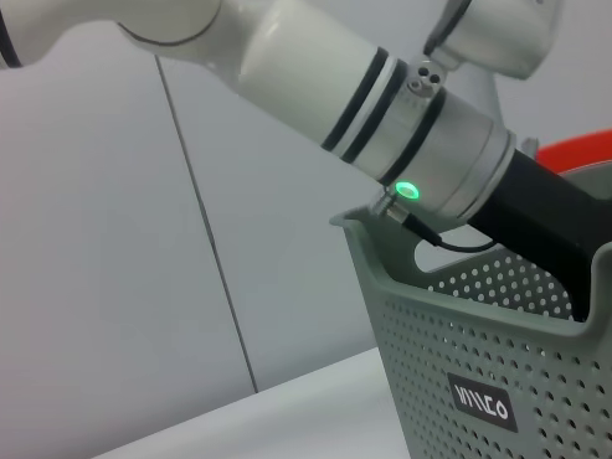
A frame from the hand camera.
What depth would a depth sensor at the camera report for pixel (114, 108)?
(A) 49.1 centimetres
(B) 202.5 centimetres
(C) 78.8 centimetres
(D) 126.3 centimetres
(C)
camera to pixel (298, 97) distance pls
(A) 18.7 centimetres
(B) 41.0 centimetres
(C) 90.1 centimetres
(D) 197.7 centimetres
(B)
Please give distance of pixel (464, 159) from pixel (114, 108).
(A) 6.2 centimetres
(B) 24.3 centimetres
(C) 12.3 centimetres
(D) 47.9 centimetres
(D)
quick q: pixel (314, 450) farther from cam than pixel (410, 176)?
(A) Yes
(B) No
(A)
